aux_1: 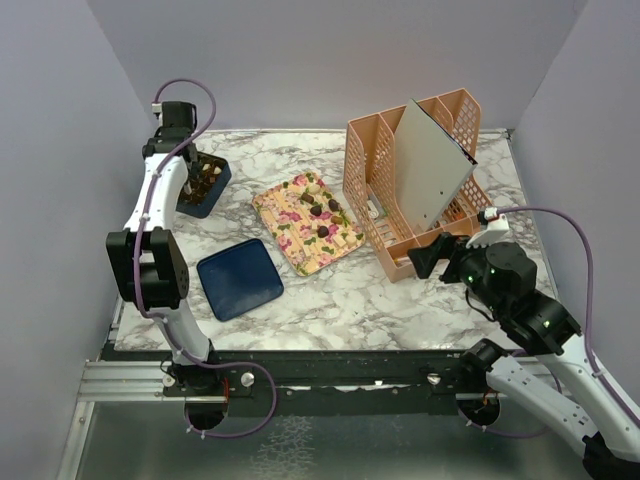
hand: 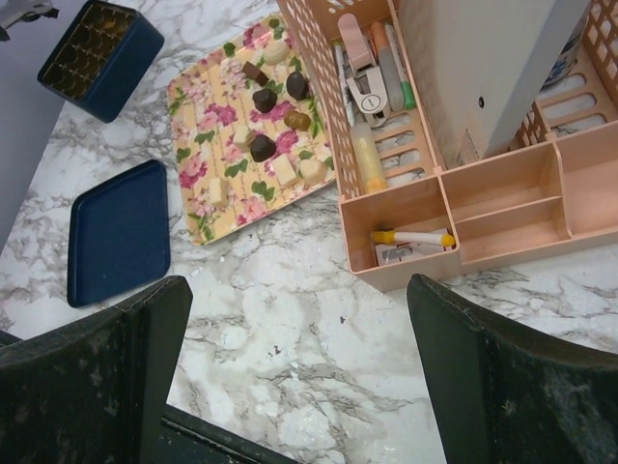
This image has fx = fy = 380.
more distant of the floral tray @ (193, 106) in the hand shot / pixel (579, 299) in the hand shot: floral tray @ (193, 106) in the hand shot
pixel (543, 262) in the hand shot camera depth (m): 0.321
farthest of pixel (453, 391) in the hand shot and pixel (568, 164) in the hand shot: pixel (568, 164) in the hand shot
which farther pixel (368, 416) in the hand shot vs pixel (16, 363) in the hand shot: pixel (368, 416) in the hand shot
